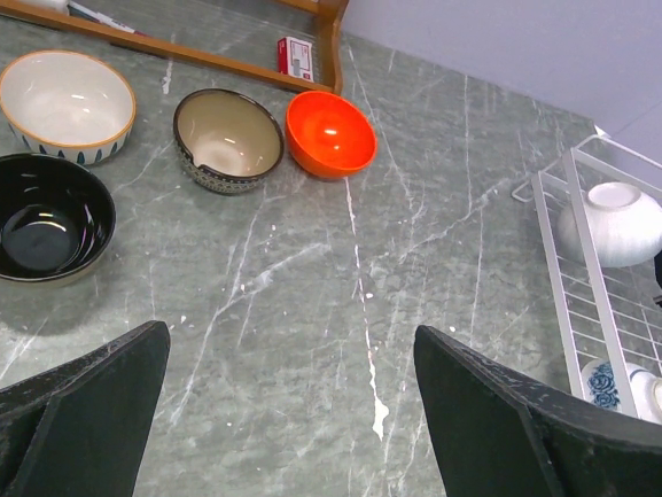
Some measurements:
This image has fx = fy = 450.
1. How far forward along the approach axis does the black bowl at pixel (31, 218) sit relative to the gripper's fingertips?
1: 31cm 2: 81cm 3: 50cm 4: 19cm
4
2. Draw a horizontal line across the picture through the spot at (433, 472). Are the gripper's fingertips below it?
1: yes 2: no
2
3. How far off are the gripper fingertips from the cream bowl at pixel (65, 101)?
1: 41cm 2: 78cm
1
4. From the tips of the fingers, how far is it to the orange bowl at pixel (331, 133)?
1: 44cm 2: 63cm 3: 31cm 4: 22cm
1
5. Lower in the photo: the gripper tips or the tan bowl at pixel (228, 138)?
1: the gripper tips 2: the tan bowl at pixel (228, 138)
1
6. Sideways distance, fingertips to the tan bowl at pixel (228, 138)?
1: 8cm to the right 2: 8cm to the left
2
